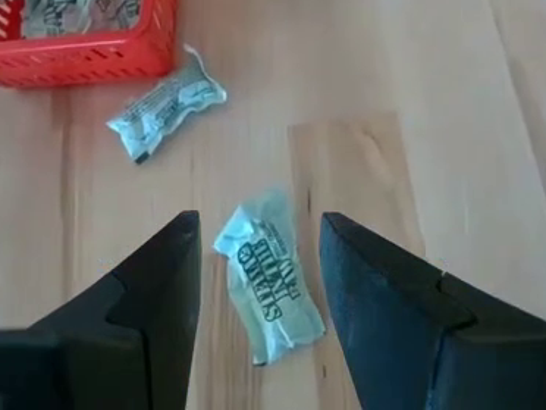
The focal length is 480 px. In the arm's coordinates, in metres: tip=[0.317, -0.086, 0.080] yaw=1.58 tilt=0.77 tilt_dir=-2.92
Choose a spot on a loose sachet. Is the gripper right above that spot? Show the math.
Loose sachet: pixel (261, 278)
Going straight down, the gripper lands at: (285, 277)
Error right in the image ≈ -0.009 m
Error up in the image ≈ -0.001 m
Image right, in the arm's axes = (cos(yaw), sin(yaw)) = (cos(1.58), sin(1.58)) = (-0.009, 1.000)
Image up, in the arm's axes = (-sin(yaw), cos(yaw)) = (-1.000, -0.009)
Move = error right × image right + error up × image up = -0.009 × (-0.009, 1.000) + (-0.001) × (-1.000, -0.009) = (0.001, -0.009) m
Goal = tip + move = (0.317, -0.086) + (0.001, -0.009) = (0.318, -0.095) m
Distance to move = √(0.001² + (-0.009)²) = 0.009 m
Lined up (within 0.02 m)? 0.009 < 0.02, so yes
